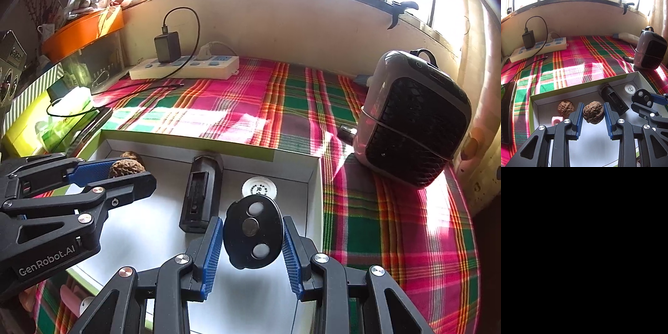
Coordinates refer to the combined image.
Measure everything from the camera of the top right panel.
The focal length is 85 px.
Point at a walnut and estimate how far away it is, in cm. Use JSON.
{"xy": [593, 112], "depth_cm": 9.8}
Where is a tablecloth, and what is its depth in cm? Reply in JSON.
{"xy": [588, 61], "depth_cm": 24.4}
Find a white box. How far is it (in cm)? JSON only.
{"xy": [633, 77], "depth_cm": 20.0}
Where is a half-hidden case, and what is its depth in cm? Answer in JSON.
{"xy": [557, 119], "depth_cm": 11.2}
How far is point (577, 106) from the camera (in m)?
0.153
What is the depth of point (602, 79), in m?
0.157
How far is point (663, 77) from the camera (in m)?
0.251
